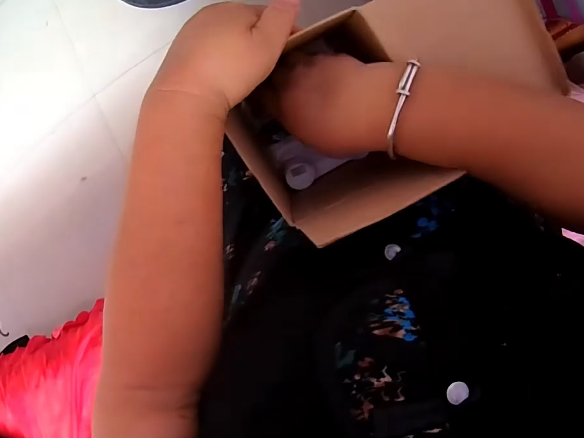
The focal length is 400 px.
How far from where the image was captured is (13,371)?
2.138 ft

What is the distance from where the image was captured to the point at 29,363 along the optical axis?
64.7cm

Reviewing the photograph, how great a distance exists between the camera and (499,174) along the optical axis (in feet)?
0.748

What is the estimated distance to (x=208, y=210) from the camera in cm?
23.3

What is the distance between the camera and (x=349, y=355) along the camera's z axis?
0.540ft

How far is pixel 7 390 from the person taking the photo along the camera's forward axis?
2.038 feet

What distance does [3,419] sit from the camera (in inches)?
24.71

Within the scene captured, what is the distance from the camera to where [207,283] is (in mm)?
226

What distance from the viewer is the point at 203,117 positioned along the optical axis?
0.230 m
